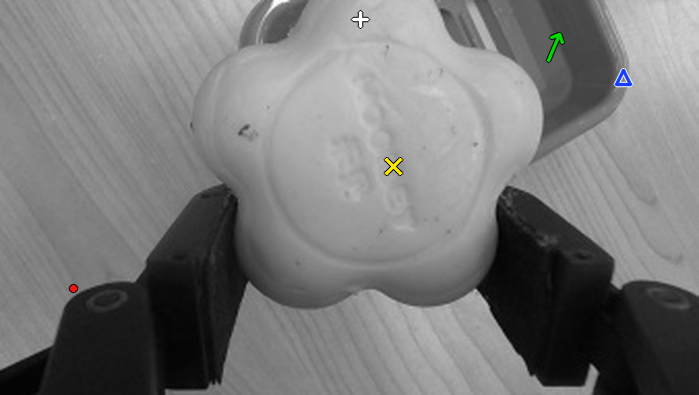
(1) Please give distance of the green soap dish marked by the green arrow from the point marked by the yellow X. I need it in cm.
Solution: 14.7
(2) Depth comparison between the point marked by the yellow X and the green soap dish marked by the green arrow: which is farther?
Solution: green soap dish marked by the green arrow
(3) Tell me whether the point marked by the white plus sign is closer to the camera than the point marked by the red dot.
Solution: yes
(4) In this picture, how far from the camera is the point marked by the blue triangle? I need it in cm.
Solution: 16.3
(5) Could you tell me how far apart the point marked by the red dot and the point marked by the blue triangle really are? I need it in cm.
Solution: 21.7
